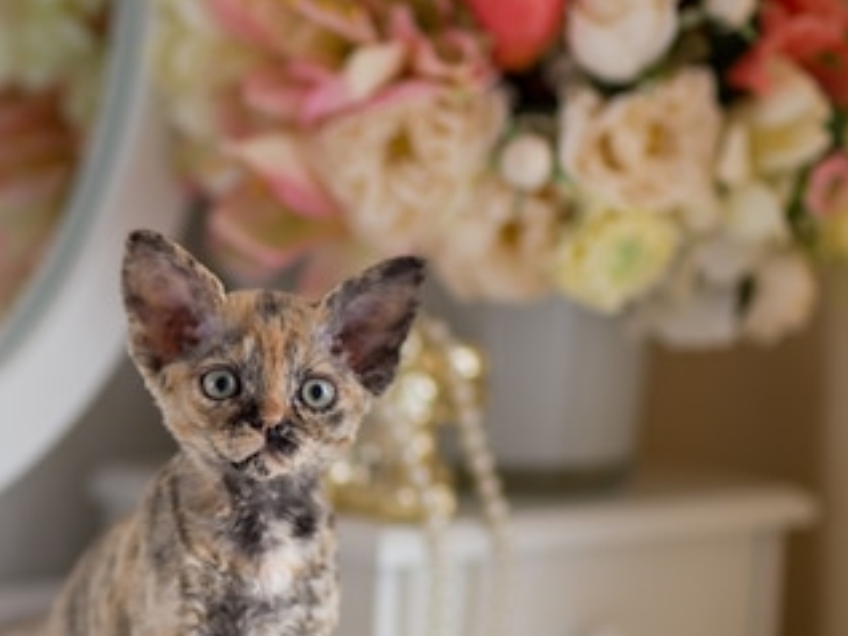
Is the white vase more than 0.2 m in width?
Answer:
no
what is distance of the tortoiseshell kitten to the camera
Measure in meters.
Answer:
1.18 m
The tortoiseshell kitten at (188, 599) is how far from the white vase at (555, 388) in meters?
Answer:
0.28 m
